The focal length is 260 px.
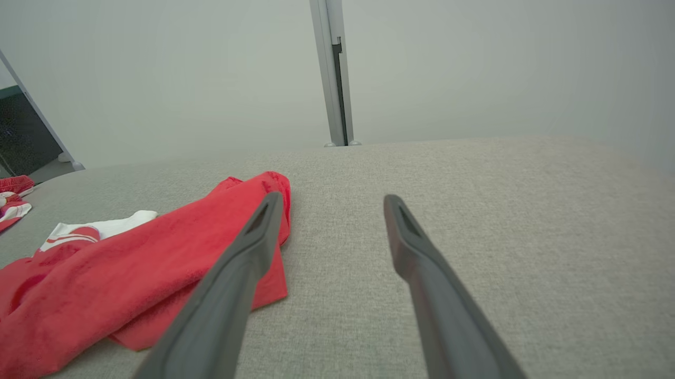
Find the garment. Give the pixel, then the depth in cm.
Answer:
(131, 263), 18.7 cm

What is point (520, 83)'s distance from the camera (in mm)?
568

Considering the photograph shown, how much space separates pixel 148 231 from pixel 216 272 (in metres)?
0.179

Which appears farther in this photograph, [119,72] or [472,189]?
[119,72]

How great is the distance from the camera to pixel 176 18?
0.592 m

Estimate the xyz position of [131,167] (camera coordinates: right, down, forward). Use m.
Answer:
(-0.387, -0.035, 0.478)

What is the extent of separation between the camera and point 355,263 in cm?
21.0

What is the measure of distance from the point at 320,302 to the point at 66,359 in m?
0.181

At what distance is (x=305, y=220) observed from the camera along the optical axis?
10.23 inches

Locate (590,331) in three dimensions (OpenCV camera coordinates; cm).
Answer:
(15.6, 9.0, 14.8)

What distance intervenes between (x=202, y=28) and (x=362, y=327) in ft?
2.349

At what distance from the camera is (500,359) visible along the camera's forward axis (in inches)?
2.00

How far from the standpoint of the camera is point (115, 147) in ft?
2.745

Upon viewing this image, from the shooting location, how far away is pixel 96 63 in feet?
2.232

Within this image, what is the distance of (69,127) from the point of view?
0.818 m

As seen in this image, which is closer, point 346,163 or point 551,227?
point 551,227

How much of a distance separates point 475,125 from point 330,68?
383 millimetres

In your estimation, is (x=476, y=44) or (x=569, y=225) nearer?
(x=569, y=225)
